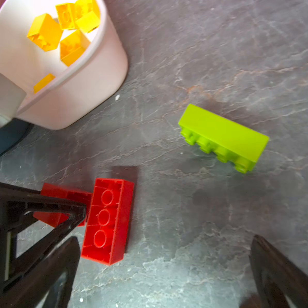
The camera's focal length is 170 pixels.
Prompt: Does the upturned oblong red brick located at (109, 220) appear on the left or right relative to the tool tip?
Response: Left

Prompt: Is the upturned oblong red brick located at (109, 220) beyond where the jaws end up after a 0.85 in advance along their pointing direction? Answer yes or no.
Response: Yes

